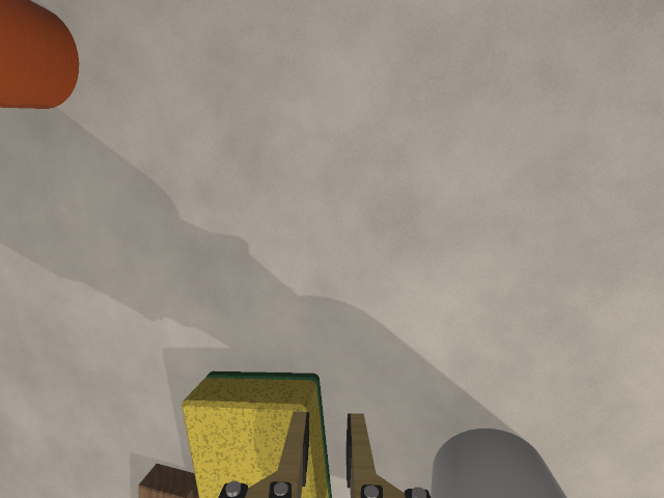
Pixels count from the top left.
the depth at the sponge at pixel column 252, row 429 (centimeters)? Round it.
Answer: It's roughly 19 cm from the lens.
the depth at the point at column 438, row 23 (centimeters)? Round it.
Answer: It's roughly 16 cm from the lens.
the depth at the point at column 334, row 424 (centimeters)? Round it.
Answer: It's roughly 21 cm from the lens.
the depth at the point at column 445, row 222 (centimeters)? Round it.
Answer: It's roughly 18 cm from the lens.
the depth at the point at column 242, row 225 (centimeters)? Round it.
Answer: It's roughly 20 cm from the lens.
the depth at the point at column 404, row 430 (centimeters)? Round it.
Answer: It's roughly 20 cm from the lens.
